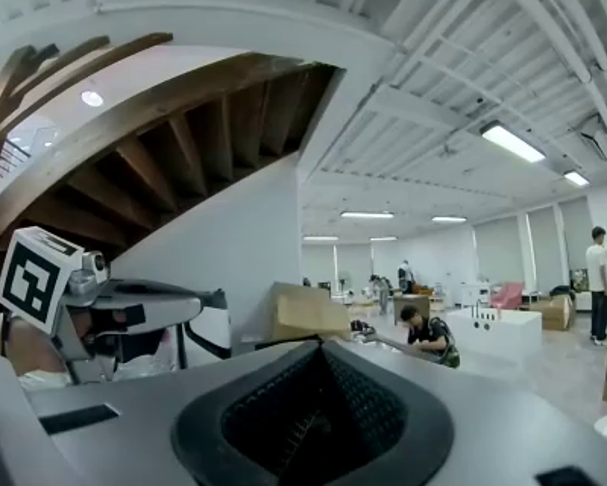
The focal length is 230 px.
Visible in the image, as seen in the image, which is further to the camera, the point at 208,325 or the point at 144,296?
the point at 208,325

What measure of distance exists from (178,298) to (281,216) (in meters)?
2.130

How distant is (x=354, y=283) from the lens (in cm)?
642.6

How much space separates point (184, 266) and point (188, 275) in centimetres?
9.1

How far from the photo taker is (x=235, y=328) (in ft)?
6.922

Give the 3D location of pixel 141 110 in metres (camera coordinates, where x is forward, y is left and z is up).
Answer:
(0.815, 0.724, 0.562)

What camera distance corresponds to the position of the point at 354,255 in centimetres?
650.6

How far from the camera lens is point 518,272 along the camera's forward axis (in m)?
4.056

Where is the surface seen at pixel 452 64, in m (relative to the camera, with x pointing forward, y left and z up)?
(1.157, -1.047, 1.269)

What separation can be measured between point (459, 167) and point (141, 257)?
402.9 cm

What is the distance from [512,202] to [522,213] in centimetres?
43.3

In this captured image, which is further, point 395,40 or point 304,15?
point 395,40

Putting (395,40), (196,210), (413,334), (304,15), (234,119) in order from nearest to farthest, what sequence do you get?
(304,15) → (395,40) → (234,119) → (196,210) → (413,334)

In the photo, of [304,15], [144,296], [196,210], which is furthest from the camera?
[196,210]

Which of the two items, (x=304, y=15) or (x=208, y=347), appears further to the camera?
(x=208, y=347)

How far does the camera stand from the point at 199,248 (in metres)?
2.040

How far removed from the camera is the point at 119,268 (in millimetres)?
1809

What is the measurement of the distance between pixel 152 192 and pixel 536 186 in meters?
5.769

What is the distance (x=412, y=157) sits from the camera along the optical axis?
264.4 centimetres

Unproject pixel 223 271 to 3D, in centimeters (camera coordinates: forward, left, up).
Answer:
(210.8, 74.0, -26.4)

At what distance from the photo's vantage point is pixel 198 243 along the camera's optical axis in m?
2.036

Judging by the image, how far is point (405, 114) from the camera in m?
1.544

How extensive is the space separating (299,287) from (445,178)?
293.5 cm
